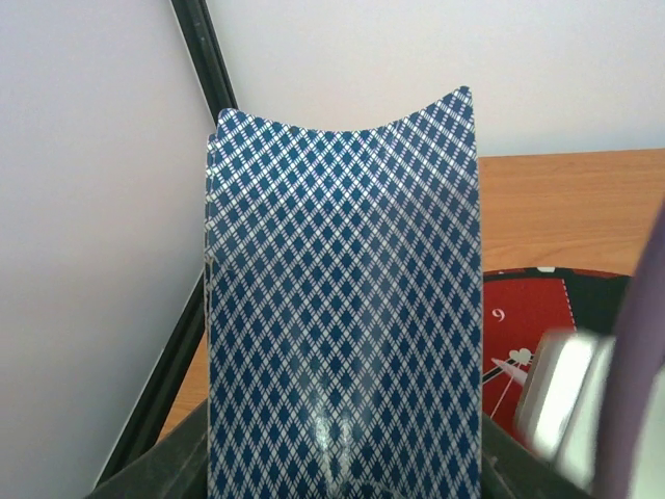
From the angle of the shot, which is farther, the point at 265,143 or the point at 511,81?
the point at 511,81

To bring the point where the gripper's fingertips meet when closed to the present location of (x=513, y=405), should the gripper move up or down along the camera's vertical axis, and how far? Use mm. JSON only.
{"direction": "down", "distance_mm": 79}

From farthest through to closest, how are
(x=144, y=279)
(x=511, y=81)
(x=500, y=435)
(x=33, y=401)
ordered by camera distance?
1. (x=511, y=81)
2. (x=144, y=279)
3. (x=33, y=401)
4. (x=500, y=435)

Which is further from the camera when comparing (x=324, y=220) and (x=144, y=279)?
(x=144, y=279)

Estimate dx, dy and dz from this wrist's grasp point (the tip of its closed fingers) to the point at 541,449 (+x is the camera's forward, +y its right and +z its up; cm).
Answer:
(3.2, 6.6, -2.8)

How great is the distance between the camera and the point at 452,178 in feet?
0.235

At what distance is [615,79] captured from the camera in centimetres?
47.7

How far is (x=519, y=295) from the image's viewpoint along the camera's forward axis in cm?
36.9

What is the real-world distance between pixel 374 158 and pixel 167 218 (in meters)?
0.432

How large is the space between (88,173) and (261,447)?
1.171 ft

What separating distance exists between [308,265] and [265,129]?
29 millimetres

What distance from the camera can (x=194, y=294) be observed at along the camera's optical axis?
19.89 inches

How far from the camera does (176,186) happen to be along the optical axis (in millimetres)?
480

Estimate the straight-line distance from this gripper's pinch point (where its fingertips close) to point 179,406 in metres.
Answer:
0.292

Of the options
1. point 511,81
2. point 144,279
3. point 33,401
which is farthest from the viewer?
point 511,81

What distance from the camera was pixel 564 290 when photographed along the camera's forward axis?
0.365 m

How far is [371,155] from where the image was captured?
0.255 ft

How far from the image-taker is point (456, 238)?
0.069 m

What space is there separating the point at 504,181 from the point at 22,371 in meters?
0.518

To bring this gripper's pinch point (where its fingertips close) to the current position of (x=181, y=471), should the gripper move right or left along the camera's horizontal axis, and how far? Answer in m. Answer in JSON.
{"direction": "left", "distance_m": 0.022}

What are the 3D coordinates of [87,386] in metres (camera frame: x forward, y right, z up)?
(0.347, -0.208, -0.117)

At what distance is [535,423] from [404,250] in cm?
9.6

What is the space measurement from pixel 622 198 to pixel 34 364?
23.00 inches

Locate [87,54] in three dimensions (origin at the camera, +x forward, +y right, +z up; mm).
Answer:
(346, -208, 169)

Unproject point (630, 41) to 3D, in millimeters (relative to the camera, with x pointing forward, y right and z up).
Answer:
(448, 335, 233)

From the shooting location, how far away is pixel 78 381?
1.106ft

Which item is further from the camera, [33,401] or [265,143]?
[33,401]
